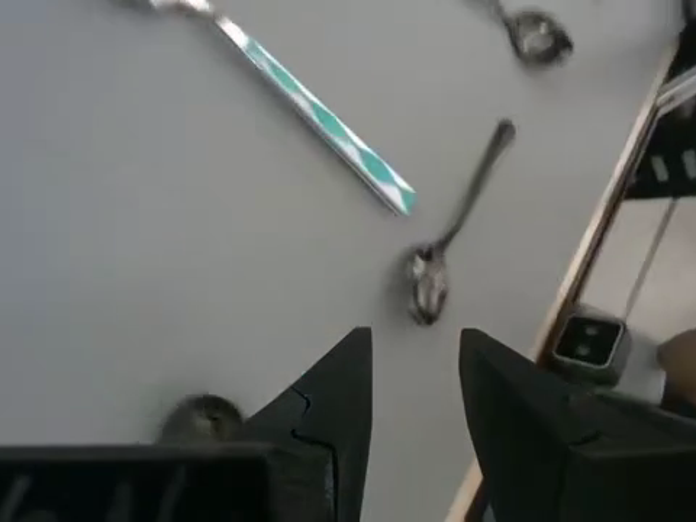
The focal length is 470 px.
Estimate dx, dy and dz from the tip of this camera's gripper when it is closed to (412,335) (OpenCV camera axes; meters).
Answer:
(0.022, 0.024, 0.166)

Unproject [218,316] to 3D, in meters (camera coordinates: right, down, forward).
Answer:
(-0.055, 0.024, 0.204)

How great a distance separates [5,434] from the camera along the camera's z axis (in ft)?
0.531

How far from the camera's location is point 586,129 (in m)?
0.394

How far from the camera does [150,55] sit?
0.186m

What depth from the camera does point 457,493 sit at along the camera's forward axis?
0.302m

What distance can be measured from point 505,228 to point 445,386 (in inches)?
4.71

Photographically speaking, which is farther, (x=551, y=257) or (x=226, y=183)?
(x=551, y=257)

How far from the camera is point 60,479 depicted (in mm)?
36

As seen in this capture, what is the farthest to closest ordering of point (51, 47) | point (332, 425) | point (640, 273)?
point (640, 273), point (51, 47), point (332, 425)

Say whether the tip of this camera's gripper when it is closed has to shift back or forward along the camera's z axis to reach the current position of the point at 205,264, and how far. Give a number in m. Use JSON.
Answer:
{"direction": "forward", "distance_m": 0.092}

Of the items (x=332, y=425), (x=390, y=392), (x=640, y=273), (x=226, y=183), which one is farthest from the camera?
(x=640, y=273)

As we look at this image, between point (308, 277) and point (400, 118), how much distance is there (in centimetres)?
10.9

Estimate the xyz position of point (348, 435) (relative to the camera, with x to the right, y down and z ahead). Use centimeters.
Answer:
(0.0, 2.5, 6.6)

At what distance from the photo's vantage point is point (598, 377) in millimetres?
337

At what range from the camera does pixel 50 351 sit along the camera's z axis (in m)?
0.169

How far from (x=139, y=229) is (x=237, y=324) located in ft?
0.184

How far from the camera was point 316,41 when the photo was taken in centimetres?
23.2

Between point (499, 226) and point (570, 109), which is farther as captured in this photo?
point (570, 109)

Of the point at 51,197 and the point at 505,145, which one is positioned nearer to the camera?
the point at 51,197

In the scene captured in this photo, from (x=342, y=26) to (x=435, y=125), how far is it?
80 millimetres

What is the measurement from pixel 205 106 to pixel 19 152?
0.068m

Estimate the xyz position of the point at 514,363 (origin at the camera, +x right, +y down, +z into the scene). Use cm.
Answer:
(3.0, 1.8, 8.3)

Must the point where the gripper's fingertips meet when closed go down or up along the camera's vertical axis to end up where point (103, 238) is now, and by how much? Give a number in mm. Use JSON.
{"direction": "up", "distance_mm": 28}

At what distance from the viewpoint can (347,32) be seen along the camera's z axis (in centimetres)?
24.3

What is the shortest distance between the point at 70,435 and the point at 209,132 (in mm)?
127

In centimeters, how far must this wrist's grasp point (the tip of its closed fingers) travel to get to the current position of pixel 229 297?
12.0
